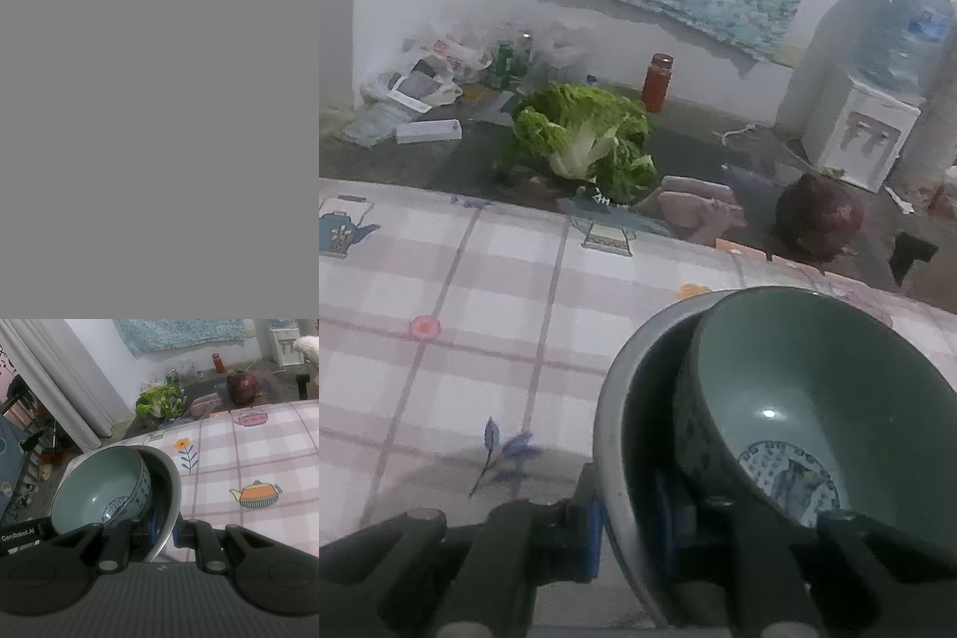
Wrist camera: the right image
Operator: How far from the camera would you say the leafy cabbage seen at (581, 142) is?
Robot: 21.7 in
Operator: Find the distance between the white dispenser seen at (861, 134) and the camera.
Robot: 67.0 in
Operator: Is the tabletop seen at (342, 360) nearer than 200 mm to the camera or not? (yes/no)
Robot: No
